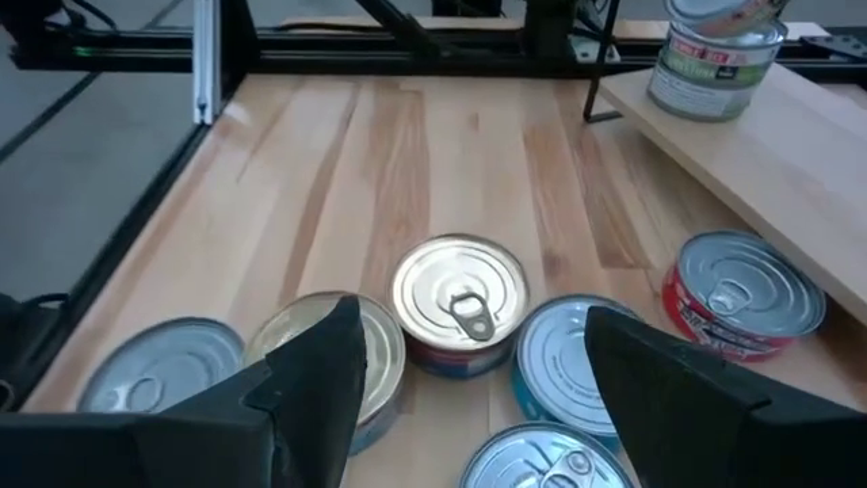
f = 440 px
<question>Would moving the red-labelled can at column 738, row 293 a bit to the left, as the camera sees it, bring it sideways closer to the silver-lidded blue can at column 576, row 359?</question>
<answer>yes</answer>
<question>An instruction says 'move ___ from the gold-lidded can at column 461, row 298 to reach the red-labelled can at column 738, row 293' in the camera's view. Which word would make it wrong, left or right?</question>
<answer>left</answer>
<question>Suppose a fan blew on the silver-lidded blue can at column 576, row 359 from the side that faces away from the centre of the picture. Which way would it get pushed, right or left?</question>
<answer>left</answer>
